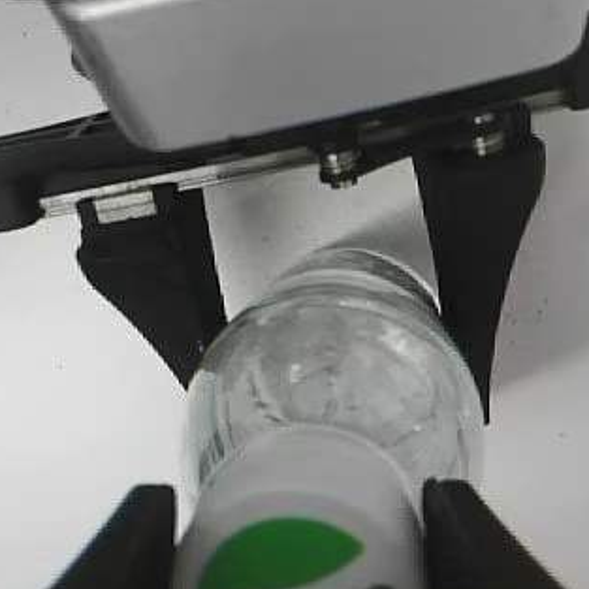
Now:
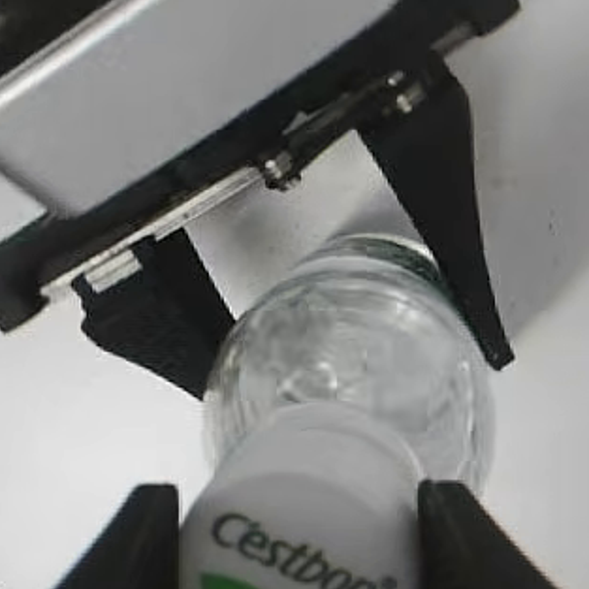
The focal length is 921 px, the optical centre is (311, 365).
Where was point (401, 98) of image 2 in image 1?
[480, 140]
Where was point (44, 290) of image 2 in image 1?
[43, 201]
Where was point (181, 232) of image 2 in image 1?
[202, 190]
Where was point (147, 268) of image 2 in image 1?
[163, 217]
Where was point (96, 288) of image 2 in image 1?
[101, 219]
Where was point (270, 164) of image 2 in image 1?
[332, 157]
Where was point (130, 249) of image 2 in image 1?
[150, 190]
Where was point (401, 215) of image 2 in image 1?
[419, 248]
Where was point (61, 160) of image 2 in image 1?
[163, 89]
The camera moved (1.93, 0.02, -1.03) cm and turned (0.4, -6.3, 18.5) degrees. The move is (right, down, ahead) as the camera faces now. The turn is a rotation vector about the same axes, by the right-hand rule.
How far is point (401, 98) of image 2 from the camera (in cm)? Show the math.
Same point in image 1: (480, 140)
Lens distortion: small
With the camera's turn undone = (480, 140) rotated by (-0.4, 6.3, -18.5) degrees = (503, 83)
Shift in x = 503 - 401 = 102 px
Pixels from centre = 503 - 311 = 192 px
Depth = (focal length · move right - pixels from centre · move ahead) / shift = (921 · 1.93 - 192 · (-1.03)) / 102 = (1777.53 - (-197.76)) / 102 = 1975.29 / 102 = 19.4 cm
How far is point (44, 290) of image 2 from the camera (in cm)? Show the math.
Same point in image 1: (43, 201)
Lens distortion: small
With the camera's turn undone = (43, 201) rotated by (-0.4, 6.3, -18.5) degrees = (113, 287)
Shift in x = 113 - 44 = 69 px
Pixels from centre = 113 - 311 = -198 px
Depth = (focal length · move right - pixels from centre · move ahead) / shift = (921 · 1.93 - (-198) · (-1.03)) / 69 = (1777.53 - 203.94) / 69 = 1573.59 / 69 = 22.8 cm
